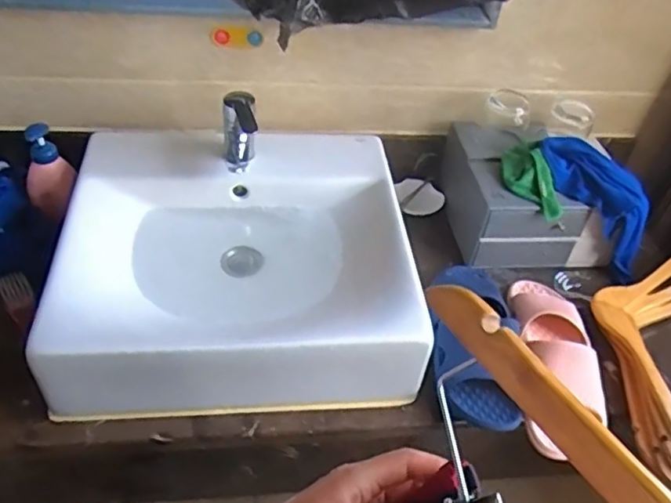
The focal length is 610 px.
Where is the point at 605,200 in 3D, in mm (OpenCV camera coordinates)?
(409, -78, 930)

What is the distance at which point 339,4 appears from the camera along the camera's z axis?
89.0 centimetres

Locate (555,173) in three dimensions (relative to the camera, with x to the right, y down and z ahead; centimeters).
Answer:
(34.0, -12.0, 94.8)

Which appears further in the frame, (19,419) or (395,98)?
(395,98)

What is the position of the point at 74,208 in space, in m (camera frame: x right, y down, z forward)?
(-0.352, -0.058, 0.829)

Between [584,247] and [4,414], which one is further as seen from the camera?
[584,247]

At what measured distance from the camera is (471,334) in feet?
0.967

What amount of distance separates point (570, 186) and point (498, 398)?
0.373 meters

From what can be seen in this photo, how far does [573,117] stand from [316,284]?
524 millimetres

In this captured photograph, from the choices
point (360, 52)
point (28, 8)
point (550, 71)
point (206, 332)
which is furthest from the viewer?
point (550, 71)

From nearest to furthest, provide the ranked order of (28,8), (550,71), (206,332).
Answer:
(206,332) → (28,8) → (550,71)

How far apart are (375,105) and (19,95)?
55.1 cm

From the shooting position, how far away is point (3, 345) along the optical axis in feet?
3.178

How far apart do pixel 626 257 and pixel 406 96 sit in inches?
17.56

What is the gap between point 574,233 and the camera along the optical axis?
970 mm

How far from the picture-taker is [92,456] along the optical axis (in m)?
0.741

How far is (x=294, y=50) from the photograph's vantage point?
930 millimetres

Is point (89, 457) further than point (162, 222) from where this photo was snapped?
No

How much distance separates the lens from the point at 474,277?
0.951 m

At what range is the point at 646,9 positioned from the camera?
969 mm

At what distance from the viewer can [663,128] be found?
115.5cm

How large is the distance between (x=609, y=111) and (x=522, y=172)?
272mm

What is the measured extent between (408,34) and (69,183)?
0.558 m
